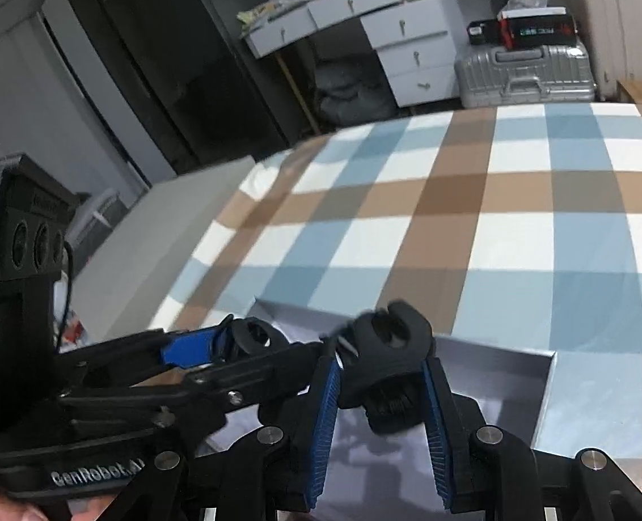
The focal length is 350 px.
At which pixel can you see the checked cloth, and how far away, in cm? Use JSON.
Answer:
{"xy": [570, 234], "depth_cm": 21.2}

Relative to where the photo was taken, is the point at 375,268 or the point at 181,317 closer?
the point at 375,268

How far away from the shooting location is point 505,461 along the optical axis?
0.192 ft

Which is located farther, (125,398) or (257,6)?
(257,6)

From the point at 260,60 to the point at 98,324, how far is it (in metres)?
1.690

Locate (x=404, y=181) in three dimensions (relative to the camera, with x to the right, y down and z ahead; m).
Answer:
(0.087, -0.085, 0.360)

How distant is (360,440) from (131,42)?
2593 millimetres

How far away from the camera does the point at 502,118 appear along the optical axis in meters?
0.369

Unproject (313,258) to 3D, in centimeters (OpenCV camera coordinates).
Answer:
(-0.7, -0.2, 34.0)

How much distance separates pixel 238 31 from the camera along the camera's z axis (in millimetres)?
1537

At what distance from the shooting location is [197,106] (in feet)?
6.523

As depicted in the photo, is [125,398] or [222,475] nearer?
[222,475]

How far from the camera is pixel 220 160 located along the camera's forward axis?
2.321 m

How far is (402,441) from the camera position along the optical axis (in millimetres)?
176

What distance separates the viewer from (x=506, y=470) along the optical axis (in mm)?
56

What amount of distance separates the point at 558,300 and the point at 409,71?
1407mm

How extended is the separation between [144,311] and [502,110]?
528 mm

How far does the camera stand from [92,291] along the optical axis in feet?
1.695
